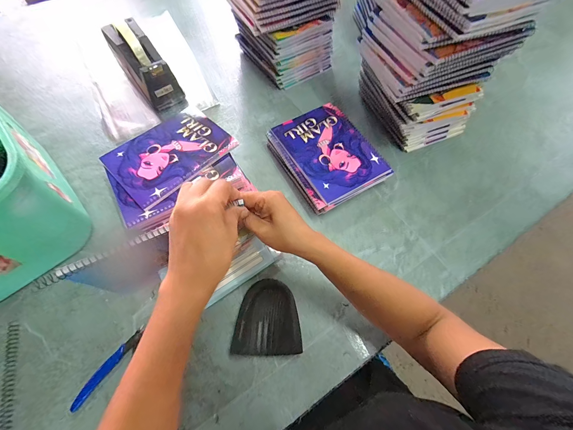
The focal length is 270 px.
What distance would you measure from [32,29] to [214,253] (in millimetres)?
1004

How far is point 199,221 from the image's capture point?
0.232m

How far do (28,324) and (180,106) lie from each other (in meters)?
0.495

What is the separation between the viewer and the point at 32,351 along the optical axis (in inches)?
15.64

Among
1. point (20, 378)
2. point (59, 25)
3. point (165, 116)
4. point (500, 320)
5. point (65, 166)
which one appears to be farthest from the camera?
point (500, 320)

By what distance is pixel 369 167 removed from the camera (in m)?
0.498

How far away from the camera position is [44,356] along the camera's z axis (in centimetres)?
39.3

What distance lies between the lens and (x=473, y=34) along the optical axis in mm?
382

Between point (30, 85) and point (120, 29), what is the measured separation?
28.4 centimetres

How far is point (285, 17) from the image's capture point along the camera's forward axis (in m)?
0.543

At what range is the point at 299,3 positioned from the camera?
0.538 metres

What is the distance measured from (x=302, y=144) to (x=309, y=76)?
262 mm

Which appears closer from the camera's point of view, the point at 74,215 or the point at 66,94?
the point at 74,215

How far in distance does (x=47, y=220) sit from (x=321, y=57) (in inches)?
25.39

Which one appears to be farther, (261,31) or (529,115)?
(529,115)

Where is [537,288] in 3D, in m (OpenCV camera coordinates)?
(1.401, 0.411, 1.497)

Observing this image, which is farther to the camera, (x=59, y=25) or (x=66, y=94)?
(x=59, y=25)

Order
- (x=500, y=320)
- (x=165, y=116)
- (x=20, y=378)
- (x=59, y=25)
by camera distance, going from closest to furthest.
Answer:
(x=20, y=378), (x=165, y=116), (x=59, y=25), (x=500, y=320)

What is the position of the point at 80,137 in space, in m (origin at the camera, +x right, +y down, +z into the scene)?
(-0.435, -0.163, 0.570)

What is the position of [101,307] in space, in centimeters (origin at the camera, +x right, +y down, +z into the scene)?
(-29.0, 14.6, 42.2)

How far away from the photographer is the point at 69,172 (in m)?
0.527

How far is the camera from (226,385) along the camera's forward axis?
384 mm

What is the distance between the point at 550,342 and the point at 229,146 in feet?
6.649
